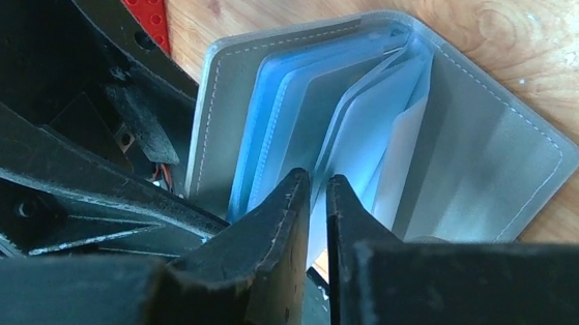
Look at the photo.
With respect to the red block at <143, 0>, does a leftward slide of the gripper in the camera image move it toward it or away from it? toward it
As a diptych made by cutting this image in two, which panel shows the part of the grey card holder at <493, 163>, right or left? right
Suppose a check flags an error unless the red block at <143, 0> sits left of the gripper from the camera's view. Would the check pass? yes
